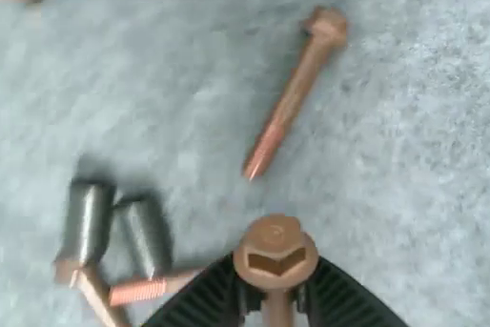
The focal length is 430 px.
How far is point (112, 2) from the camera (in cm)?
17.0
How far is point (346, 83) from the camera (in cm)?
18.0
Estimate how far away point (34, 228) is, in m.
0.202
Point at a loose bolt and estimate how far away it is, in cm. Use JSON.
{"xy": [294, 90], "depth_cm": 17.2}
